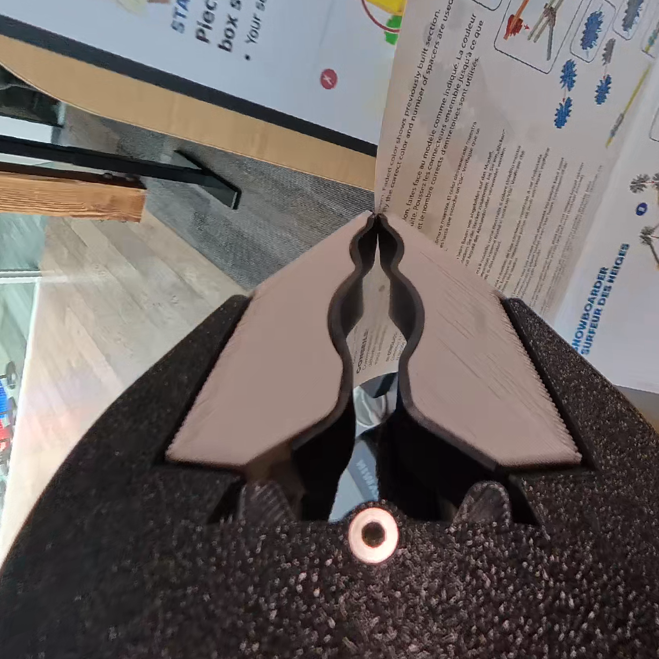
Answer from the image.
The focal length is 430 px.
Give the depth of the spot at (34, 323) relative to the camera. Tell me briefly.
Around 3.72 m.

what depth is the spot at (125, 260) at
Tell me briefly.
About 2.52 m from the camera.

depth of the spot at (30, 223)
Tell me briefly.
It's roughly 3.62 m from the lens.

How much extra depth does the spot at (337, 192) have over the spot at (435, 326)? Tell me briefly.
The gap is 1.31 m.

